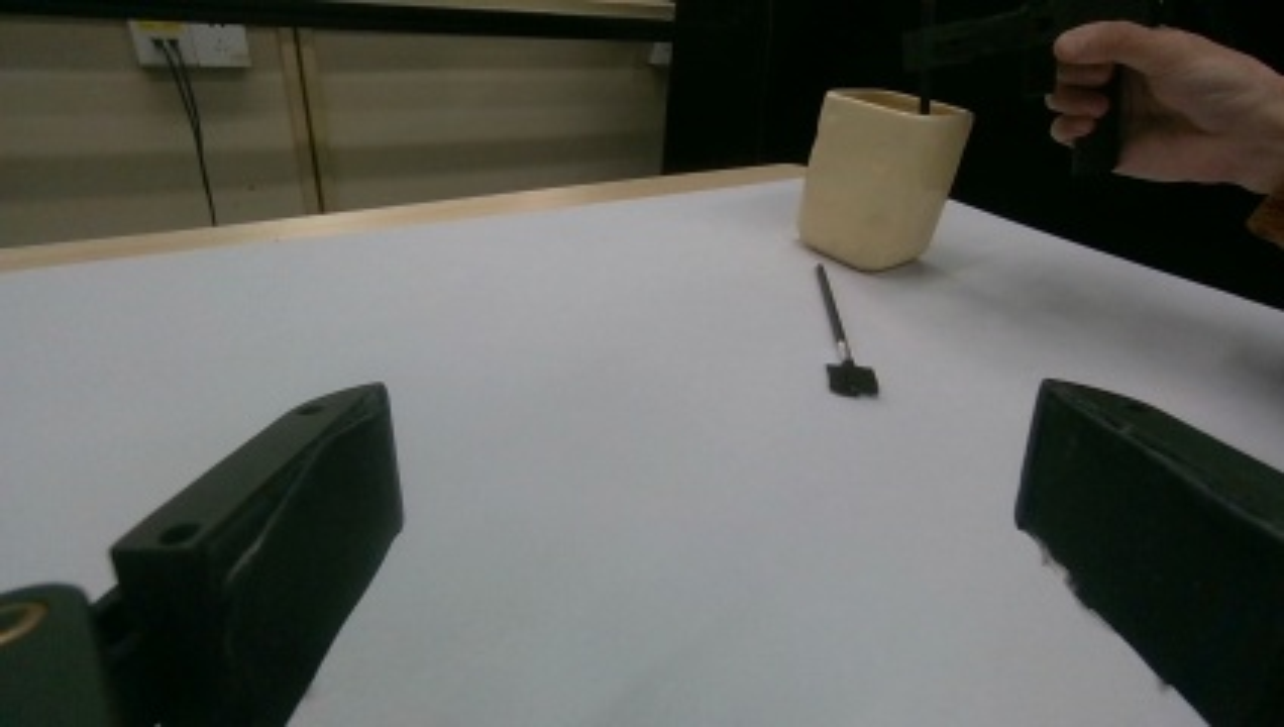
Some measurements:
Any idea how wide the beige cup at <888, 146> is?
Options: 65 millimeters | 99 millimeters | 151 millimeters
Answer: 99 millimeters
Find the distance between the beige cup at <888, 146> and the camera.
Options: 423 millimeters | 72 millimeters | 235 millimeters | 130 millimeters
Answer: 423 millimeters
